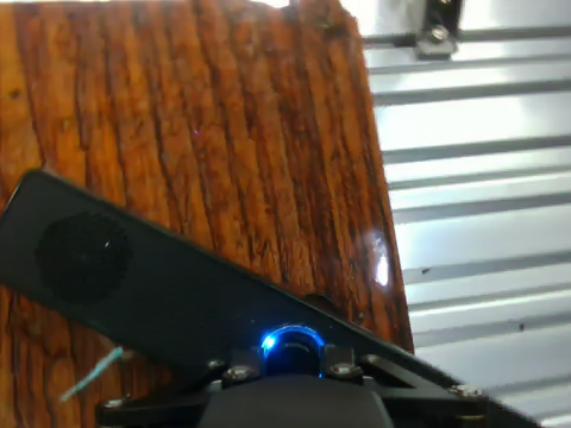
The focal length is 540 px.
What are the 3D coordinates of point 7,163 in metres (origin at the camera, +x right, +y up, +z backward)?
(-0.158, 0.029, -0.313)

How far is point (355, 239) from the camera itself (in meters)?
0.342

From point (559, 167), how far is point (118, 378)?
0.321m

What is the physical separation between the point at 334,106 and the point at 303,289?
12.0 cm

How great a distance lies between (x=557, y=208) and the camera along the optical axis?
371 mm

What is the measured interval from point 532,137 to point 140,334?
0.950 feet

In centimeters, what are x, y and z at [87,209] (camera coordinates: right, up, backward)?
(-9.3, 0.2, -25.7)

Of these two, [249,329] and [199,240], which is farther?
[199,240]

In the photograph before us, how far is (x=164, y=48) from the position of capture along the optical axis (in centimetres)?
33.4

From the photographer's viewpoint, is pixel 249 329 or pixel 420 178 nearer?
pixel 249 329

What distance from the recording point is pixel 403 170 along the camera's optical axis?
0.354 metres

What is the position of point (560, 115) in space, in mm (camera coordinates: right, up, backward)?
(196, 70, -378)

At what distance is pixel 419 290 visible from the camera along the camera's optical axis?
349 mm

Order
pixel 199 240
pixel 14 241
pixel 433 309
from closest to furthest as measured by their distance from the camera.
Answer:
pixel 14 241
pixel 199 240
pixel 433 309

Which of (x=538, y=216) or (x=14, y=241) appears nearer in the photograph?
(x=14, y=241)

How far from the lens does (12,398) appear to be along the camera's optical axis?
0.302 m

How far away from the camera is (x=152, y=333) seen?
257mm

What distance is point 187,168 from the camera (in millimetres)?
329

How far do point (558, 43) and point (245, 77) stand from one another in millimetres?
229

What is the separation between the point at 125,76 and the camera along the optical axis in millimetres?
328

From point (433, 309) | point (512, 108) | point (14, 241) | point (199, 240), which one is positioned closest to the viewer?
point (14, 241)

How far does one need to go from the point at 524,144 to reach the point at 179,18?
24.6cm

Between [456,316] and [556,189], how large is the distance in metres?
0.116
